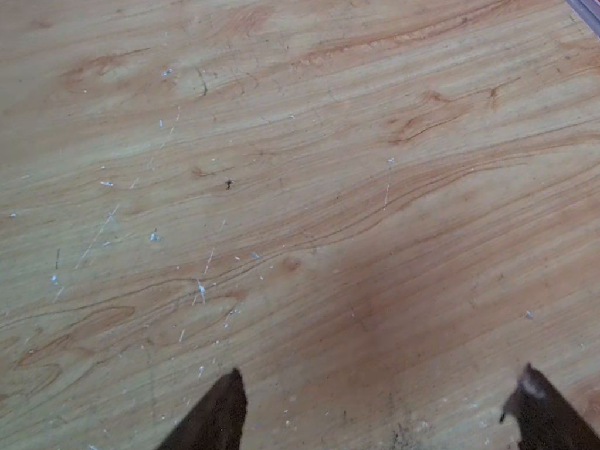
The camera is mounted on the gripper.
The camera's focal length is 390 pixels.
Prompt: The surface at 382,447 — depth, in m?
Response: 0.183 m

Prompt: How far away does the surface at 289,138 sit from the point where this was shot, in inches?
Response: 10.0 in

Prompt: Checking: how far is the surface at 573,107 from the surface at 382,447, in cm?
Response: 22.1 cm

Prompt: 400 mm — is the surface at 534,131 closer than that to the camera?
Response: yes

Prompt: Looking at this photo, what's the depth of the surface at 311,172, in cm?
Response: 24.3 cm

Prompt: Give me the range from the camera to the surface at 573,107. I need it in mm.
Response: 226 mm

